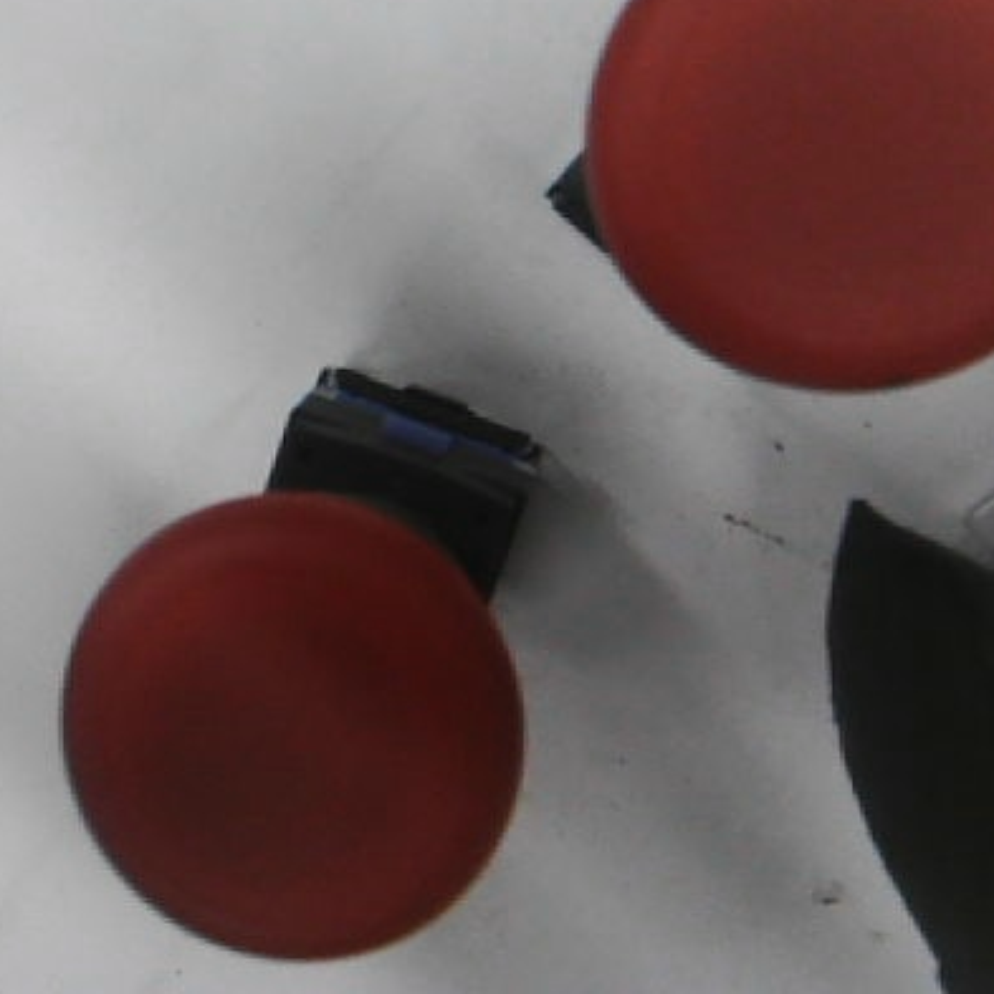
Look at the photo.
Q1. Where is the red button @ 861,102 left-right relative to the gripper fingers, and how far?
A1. right by 3.5 cm

